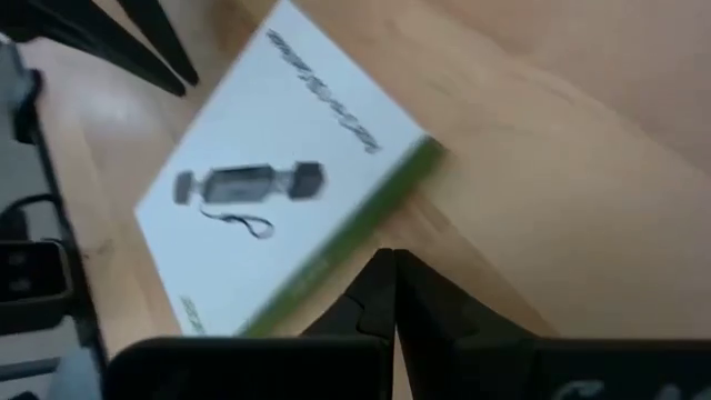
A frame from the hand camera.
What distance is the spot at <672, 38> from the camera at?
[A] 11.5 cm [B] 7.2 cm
B
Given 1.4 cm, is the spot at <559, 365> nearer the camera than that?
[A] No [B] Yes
A
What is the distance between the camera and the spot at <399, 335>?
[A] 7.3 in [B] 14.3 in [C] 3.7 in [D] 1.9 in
C
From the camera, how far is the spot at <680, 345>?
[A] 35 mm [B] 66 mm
A
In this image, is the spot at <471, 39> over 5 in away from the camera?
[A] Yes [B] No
B
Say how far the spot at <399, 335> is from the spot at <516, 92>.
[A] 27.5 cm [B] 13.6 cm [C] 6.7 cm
C
